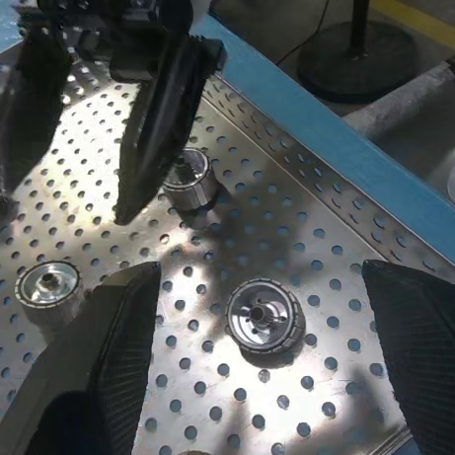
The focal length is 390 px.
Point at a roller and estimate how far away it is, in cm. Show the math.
Location: (265, 315)
Edge pixels: (240, 286), (287, 350)
Span in pixels = √((287 − 240)² + (350 − 286)²) = 79 px
Physical span ≈ 4.0 cm
Distance = focal length × physical span ÷ span in pixels = 390 × 4.0 ÷ 79 = 19.7 cm
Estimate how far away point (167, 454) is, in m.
0.18
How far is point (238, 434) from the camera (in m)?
0.18
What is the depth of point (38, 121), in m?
0.18
